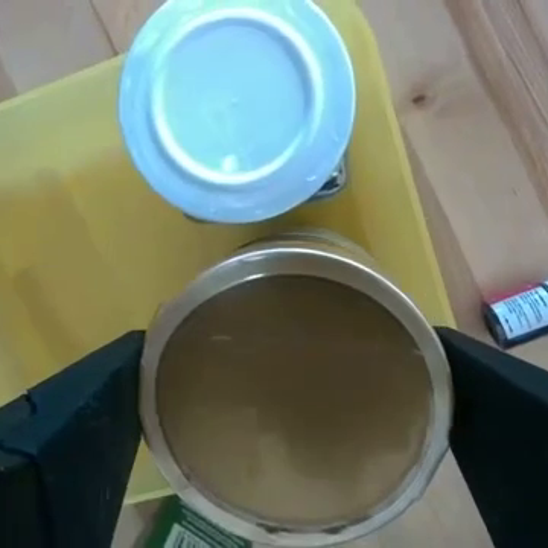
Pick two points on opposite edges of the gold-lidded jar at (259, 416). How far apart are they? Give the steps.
True span ≈ 5.8 cm
Endpoints: (161, 472), (427, 322)
Apparent span = sqrt((427 - 161)^2 + (472 - 322)^2) = 305 px
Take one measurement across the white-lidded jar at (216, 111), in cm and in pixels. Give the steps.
True span ≈ 4.6 cm
Endpoints: (117, 111), (353, 111)
Apparent span = 353 - 117 = 236 px
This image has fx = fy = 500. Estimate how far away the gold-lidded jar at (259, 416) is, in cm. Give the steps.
Distance from the camera = focal length * true span / apparent span = 500 * 5.8 / 305 = 9.5 cm
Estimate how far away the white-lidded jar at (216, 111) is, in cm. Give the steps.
Distance from the camera = focal length * true span / apparent span = 500 * 4.6 / 236 = 9.7 cm
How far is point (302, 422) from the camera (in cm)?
9.3
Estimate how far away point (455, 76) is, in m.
0.185
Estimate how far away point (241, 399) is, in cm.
9.4
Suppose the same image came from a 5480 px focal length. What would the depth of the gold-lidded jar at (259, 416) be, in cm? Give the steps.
Distance from the camera = focal length * true span / apparent span = 5480 * 5.8 / 305 = 104.2 cm
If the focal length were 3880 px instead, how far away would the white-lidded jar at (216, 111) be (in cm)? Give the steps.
Distance from the camera = focal length * true span / apparent span = 3880 * 4.6 / 236 = 75.6 cm
